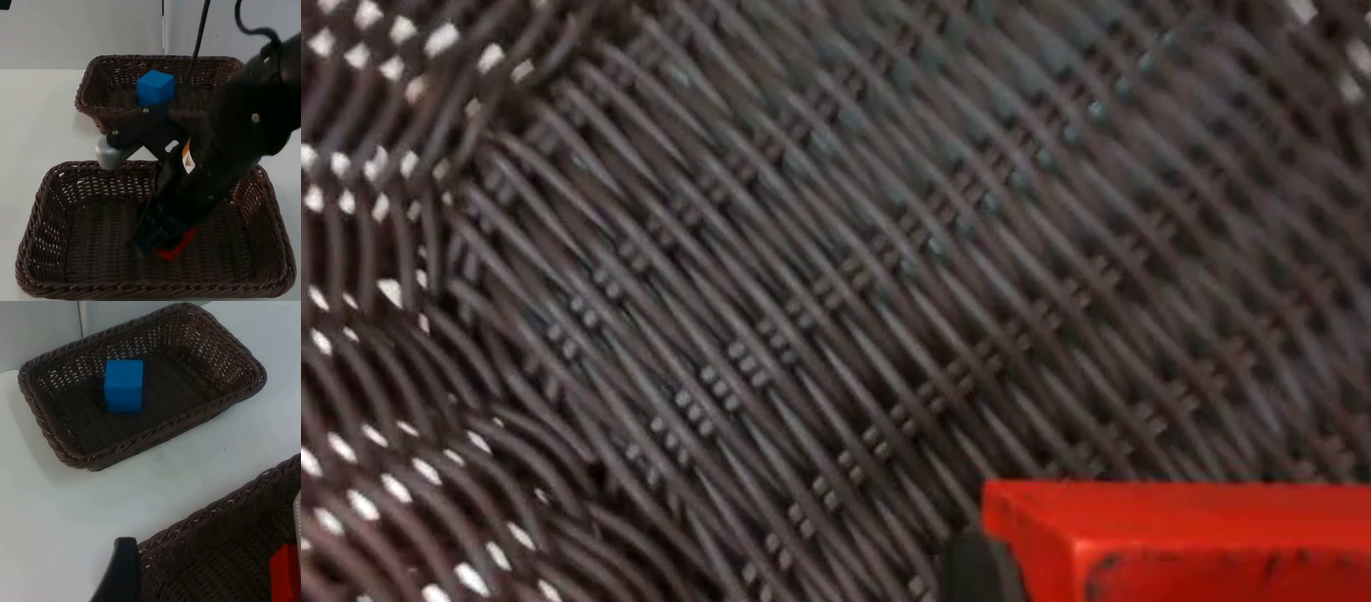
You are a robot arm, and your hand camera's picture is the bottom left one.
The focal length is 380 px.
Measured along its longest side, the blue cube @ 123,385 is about 0.070 metres.
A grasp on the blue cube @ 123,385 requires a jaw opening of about 0.049 metres.
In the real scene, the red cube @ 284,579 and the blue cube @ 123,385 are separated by 0.283 metres, point to point.
